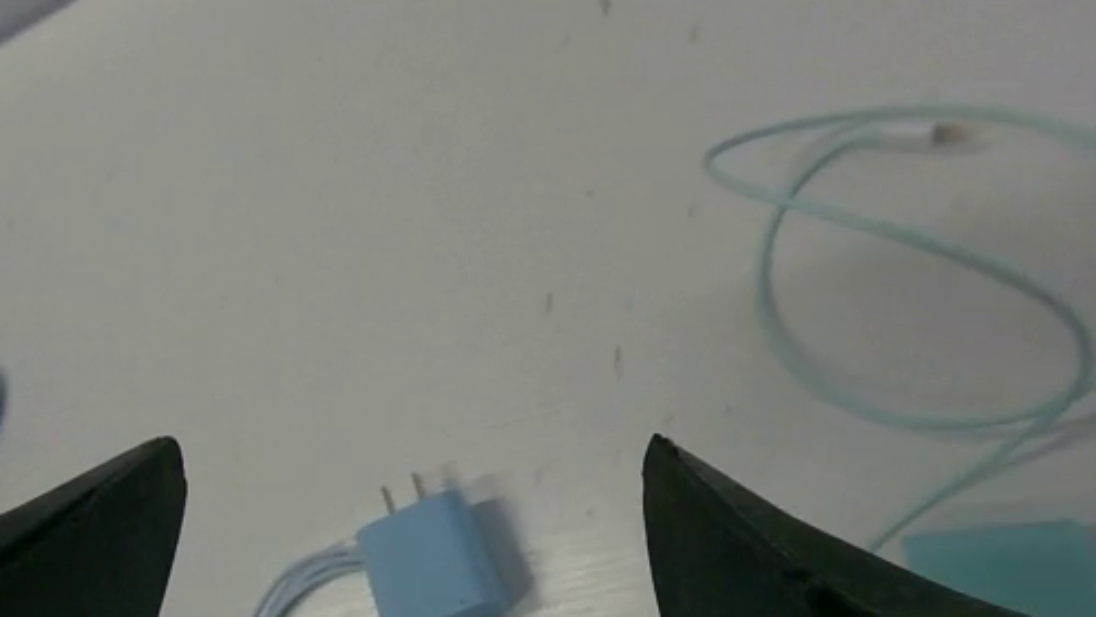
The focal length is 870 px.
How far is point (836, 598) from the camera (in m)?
0.081
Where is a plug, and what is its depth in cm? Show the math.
Position in the image: (436, 569)
Edges: (370, 579), (482, 537)
Span in the image = √((482 − 370)² + (579 − 537)²) = 120 px
Real span ≈ 4.3 cm
Distance = focal length × real span / span in the image = 870 × 4.3 / 120 = 31.2 cm
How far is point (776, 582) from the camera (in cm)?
8.7
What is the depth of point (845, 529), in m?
0.268
